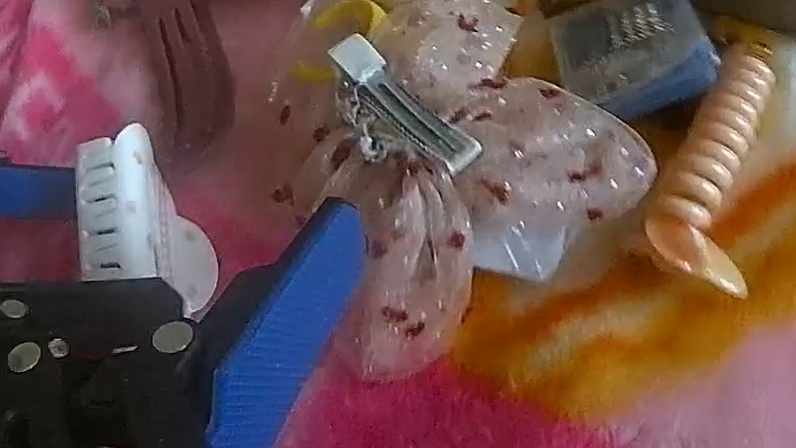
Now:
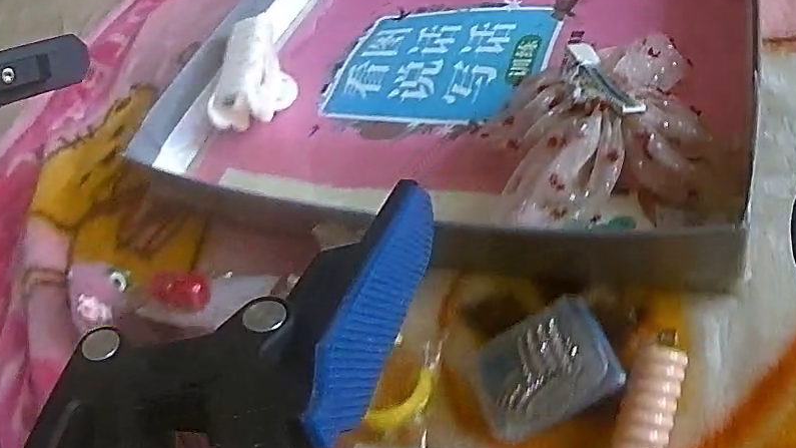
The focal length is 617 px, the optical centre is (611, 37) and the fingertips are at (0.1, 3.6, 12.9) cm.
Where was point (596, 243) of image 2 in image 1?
out of view
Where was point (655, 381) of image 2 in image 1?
[741, 84]
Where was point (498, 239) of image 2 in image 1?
out of view
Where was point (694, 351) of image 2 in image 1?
[779, 79]
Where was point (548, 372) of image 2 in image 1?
[636, 34]
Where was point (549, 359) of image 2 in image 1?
[640, 22]
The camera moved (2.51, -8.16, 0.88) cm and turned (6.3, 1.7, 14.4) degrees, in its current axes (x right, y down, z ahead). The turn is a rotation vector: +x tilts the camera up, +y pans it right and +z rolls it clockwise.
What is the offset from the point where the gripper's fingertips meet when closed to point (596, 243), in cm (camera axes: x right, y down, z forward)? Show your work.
In image 1: out of view, so can't triangulate
Estimated depth ≈ 18.1 cm
Right of the camera ≈ -0.5 cm
Down from the camera ≈ 6.3 cm
From the fingertips = (right, down, depth) − fingertips = (-0.5, 6.3, 18.1) − (0.1, 3.6, 12.9) = (-0.6, 2.7, 5.2) cm
Between the fingers? no
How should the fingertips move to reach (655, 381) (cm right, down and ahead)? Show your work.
In image 1: (741, 84)
Lens distortion: too large to triangulate
Estimated depth ≈ 16.7 cm
Right of the camera ≈ 1.3 cm
Down from the camera ≈ 10.5 cm
From the fingertips = (right, down, depth) − fingertips = (1.3, 10.5, 16.7) − (0.1, 3.6, 12.9) = (1.2, 6.9, 3.8) cm
Between the fingers? no
